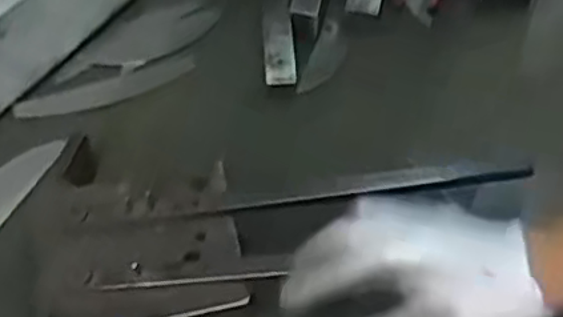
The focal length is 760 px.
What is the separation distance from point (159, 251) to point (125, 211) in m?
0.039

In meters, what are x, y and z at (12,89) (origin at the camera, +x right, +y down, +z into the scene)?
(-0.230, -0.059, 0.657)

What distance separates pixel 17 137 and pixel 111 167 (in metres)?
0.096

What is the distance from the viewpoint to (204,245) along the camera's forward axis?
0.526m

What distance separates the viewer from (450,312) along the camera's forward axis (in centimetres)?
40.1

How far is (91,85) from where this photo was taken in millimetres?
669

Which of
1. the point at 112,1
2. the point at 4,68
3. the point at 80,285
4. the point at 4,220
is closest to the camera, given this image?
the point at 80,285

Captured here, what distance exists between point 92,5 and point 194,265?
0.301 m

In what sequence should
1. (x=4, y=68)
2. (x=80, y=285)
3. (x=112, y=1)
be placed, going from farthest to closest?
(x=112, y=1) → (x=4, y=68) → (x=80, y=285)

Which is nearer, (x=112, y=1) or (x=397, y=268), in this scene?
(x=397, y=268)

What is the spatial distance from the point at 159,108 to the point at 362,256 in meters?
0.277

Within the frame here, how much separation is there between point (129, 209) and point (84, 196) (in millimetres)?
38

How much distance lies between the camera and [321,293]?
42.7 cm

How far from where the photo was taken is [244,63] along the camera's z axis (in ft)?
2.146

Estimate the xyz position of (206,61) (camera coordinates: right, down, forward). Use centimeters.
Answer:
(-6.6, -8.5, 67.2)

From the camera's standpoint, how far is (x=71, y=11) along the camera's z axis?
0.671 m

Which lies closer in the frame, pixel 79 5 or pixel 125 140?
pixel 125 140

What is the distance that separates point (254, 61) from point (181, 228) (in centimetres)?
18.3

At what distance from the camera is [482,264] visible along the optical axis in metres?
0.399

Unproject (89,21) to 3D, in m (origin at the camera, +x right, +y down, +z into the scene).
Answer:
(-0.177, -0.126, 0.706)

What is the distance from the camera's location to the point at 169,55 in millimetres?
696

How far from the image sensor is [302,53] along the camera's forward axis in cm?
68.2

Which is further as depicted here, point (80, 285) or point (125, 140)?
point (125, 140)
